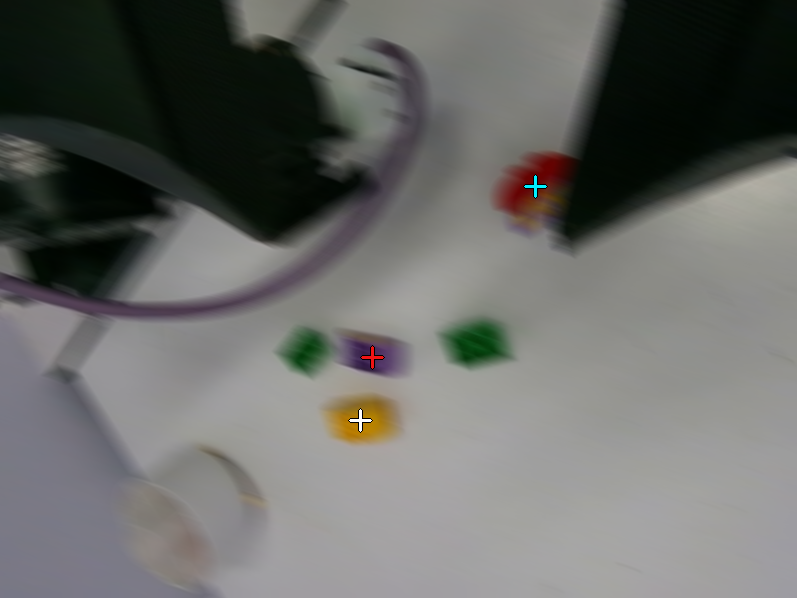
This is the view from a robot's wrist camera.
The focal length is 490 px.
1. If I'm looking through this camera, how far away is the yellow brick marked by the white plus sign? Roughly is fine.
47 centimeters
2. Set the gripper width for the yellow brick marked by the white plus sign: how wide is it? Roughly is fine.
6 centimeters
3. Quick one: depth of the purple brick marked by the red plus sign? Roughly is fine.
47 centimeters
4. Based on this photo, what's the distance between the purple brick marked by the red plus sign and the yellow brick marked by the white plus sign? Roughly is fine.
6 centimeters
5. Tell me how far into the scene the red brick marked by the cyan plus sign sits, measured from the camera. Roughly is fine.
35 centimeters
